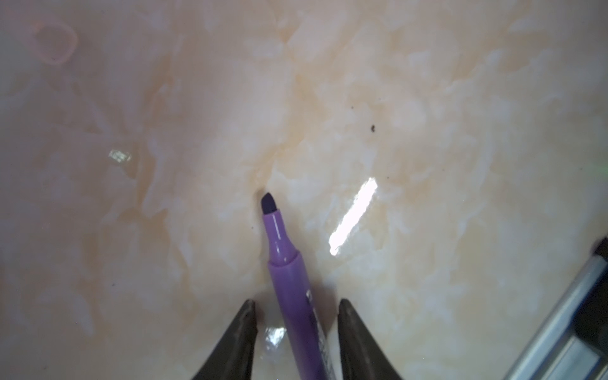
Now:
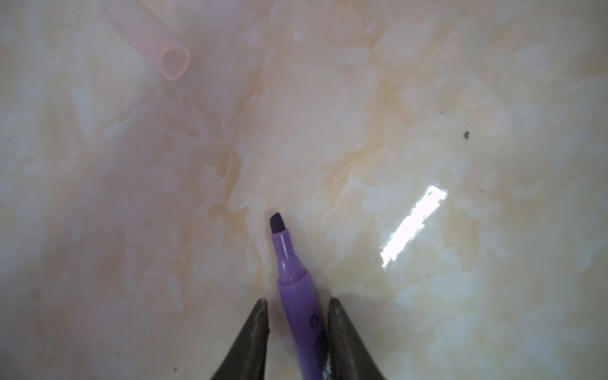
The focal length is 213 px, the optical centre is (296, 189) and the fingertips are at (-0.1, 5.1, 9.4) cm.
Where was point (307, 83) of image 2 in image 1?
[223, 75]
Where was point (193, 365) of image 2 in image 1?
out of view
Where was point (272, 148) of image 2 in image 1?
[189, 144]
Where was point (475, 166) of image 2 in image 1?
[381, 156]
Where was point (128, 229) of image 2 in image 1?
[10, 248]
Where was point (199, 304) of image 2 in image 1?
[115, 323]
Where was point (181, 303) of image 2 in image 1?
[91, 325]
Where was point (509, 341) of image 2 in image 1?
[413, 303]
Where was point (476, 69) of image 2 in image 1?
[377, 69]
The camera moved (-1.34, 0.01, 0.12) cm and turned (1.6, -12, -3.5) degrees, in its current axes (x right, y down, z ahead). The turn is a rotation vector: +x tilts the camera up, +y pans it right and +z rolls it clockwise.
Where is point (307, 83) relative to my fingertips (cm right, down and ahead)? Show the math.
Same point in image 1: (223, 75)
Lens distortion: small
Corrected for the turn = (223, 75) rotated by (-1.6, 12, 3.5) degrees = (277, 85)
Shift in x = 277 - 307 = -30 px
Pixels from centre = 277 - 296 = -19 px
Depth = (focal length * move right - pixels from centre * move ahead) / shift = (213 * (-1.34) - (-19) * 0.12) / (-30) = (-285.42 - (-2.28)) / (-30) = -283.14 / (-30) = 9.4 cm
Right of the camera ≈ 0.5 cm
Down from the camera ≈ -4.4 cm
Offset = (right, down, depth) - fingertips = (0.5, -4.4, 9.4) - (-0.1, 5.1, 9.4) = (0.6, -9.5, 0.0) cm
Between the fingers? no
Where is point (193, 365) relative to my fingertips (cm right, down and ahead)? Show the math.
Same point in image 1: out of view, so can't triangulate
Depth ≈ 10.9 cm
Right of the camera ≈ -5.2 cm
Down from the camera ≈ 8.4 cm
Offset = (right, down, depth) - fingertips = (-5.2, 8.4, 10.9) - (-0.1, 5.1, 9.4) = (-5.1, 3.3, 1.5) cm
Between the fingers? no
